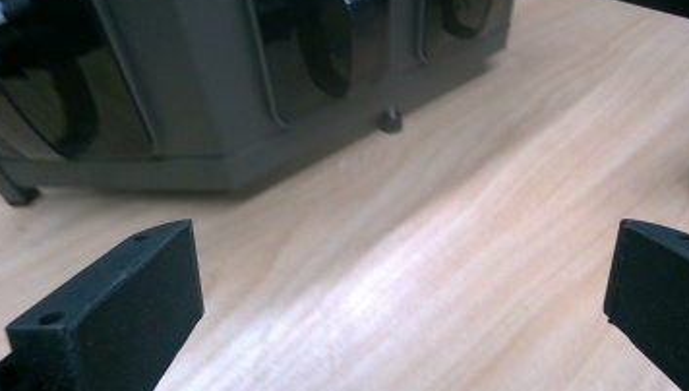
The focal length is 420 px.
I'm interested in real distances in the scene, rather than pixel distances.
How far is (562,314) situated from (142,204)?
19.4 centimetres

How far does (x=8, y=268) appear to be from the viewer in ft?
0.600

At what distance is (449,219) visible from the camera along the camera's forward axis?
195 mm

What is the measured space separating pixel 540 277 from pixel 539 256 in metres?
0.012

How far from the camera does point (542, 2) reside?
0.410m

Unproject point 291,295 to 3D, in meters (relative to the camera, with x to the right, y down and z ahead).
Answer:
(-0.021, 0.040, 0.167)

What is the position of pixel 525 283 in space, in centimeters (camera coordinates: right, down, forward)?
(7.4, 3.6, 16.7)

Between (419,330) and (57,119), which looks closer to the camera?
(419,330)

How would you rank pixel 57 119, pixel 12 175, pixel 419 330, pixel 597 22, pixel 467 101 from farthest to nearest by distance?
pixel 597 22 → pixel 467 101 → pixel 12 175 → pixel 57 119 → pixel 419 330

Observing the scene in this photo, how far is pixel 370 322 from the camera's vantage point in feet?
0.517

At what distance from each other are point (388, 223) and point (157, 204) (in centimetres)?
11.2

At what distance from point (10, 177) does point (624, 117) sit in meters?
0.341

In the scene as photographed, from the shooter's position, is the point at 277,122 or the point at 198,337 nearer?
the point at 198,337

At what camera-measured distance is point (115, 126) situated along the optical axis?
185 mm

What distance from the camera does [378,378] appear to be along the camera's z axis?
14.2 centimetres

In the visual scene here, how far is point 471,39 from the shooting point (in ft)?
0.886

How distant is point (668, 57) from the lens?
31.6 cm

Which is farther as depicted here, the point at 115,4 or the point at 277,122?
the point at 277,122

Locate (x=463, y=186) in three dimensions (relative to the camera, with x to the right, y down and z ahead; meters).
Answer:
(0.061, -0.004, 0.211)

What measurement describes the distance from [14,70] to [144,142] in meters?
0.050

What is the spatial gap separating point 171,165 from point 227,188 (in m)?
0.027

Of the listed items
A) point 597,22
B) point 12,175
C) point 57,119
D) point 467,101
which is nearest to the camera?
point 57,119

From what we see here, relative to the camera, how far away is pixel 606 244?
7.09 inches
